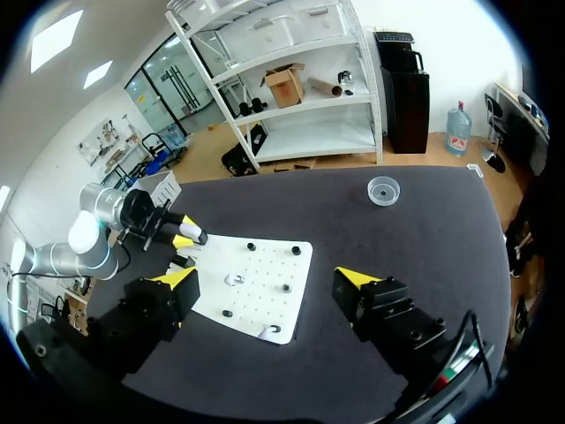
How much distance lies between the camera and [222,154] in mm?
2468

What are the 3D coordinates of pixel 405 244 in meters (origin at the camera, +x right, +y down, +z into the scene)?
(0.200, 0.057, 0.222)

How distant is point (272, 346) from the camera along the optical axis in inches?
7.95

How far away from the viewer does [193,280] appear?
0.09 metres

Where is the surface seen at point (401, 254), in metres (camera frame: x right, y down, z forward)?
(0.188, 0.071, 0.216)

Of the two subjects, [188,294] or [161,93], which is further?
[161,93]

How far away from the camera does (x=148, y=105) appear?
3330mm

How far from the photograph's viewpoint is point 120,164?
10.402 feet

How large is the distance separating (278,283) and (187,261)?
16.9 cm

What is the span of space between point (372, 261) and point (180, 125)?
4.43 meters

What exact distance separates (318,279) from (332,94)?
3.937 ft

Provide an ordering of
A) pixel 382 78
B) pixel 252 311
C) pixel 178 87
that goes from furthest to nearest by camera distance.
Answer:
pixel 178 87 → pixel 382 78 → pixel 252 311

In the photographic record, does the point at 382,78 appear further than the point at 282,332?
Yes

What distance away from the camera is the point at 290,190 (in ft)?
1.27

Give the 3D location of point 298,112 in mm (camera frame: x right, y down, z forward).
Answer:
(280, -957, 1732)

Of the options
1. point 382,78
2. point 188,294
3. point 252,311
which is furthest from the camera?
point 382,78

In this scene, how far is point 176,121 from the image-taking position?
11.511 feet

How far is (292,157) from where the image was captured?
1585 millimetres

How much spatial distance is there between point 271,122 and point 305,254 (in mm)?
1932

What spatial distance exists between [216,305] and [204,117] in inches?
162.58

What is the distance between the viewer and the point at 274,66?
1326 mm

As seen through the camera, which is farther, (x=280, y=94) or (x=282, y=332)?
(x=280, y=94)

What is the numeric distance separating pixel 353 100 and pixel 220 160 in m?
1.83
